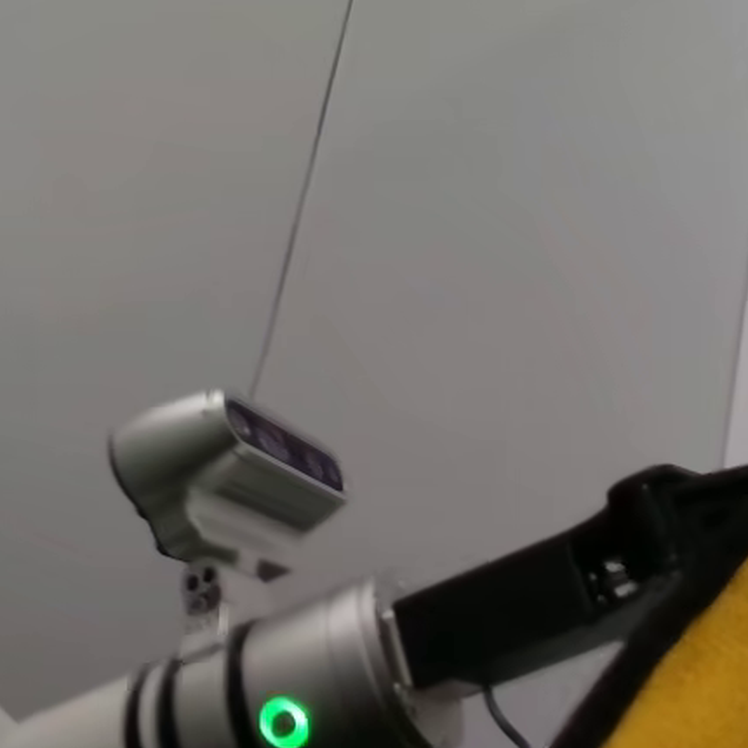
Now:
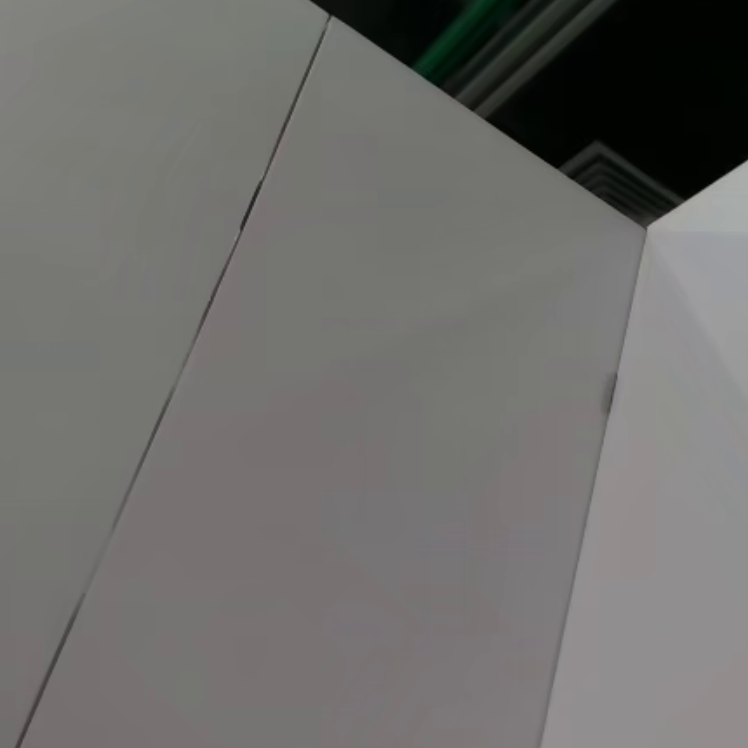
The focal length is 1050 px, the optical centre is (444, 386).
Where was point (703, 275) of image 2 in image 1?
out of view
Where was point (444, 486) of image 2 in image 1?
[616, 168]
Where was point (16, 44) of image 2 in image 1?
out of view
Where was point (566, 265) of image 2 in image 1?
out of view
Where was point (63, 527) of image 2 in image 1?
[255, 224]
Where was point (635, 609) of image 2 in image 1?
out of view
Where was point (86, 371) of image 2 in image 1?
[250, 63]
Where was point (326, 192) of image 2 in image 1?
out of view
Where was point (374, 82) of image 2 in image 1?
out of view
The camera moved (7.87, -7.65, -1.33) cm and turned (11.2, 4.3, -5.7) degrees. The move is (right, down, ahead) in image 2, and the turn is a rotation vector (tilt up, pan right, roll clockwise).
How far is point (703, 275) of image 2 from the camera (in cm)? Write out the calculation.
In image 1: out of view, so can't triangulate
Depth by eye ≈ 92.6 cm
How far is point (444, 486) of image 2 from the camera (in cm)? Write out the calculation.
In image 1: (616, 168)
Lens distortion: small
Without the rotation = (616, 168) rotated by (-11.2, -4.3, 5.7) degrees = (543, 391)
Parallax in x = 543 − 444 = 99 px
Pixels from centre = 543 − 444 = 99 px
Depth = (focal length × move right − pixels from centre × move ahead) / parallax = (1050 × 7.87 − 99 × (-1.33)) / 99 = (8263.5 − (-131.67)) / 99 = 8395.17 / 99 = 84.8 cm
